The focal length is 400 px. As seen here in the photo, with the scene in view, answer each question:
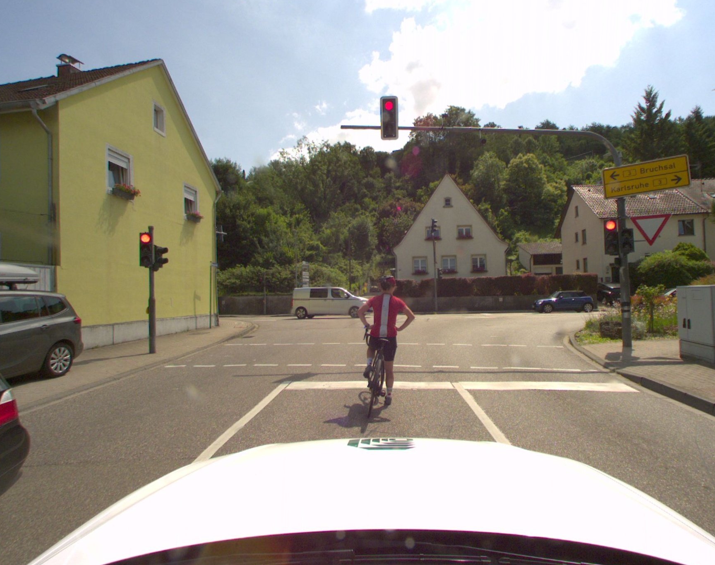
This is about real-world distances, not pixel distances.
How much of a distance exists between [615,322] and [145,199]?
1518 centimetres

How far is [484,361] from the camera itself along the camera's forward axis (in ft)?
26.8

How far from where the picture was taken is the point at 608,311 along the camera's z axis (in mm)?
12179

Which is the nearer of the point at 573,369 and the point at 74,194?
the point at 573,369

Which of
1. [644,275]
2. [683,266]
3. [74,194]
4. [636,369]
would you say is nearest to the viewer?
[636,369]

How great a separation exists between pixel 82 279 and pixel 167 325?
396 cm

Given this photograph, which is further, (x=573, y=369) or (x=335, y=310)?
(x=335, y=310)

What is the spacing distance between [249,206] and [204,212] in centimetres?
2783

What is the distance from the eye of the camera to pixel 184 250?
52.3ft

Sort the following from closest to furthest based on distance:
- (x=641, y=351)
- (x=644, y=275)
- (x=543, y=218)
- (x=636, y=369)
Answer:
(x=636, y=369) → (x=641, y=351) → (x=644, y=275) → (x=543, y=218)

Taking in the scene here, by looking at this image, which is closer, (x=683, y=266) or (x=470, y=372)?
(x=470, y=372)

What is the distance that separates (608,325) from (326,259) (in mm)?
45302

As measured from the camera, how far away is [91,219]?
11463 millimetres

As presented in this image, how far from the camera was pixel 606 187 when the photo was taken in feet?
31.9

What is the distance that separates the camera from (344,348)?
10.4 metres

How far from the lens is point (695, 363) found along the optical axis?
681 centimetres

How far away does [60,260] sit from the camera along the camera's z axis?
34.3 feet

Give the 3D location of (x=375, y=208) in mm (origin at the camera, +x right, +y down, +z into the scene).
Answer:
(3358, -13609, 75028)

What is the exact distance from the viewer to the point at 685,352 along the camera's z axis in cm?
767

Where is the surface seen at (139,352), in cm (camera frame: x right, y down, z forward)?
(-579, 184, 1096)

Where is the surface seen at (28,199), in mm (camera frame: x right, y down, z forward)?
(-8423, -2096, 10717)

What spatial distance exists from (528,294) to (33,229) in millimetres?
27837

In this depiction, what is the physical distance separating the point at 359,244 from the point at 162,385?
49340 millimetres
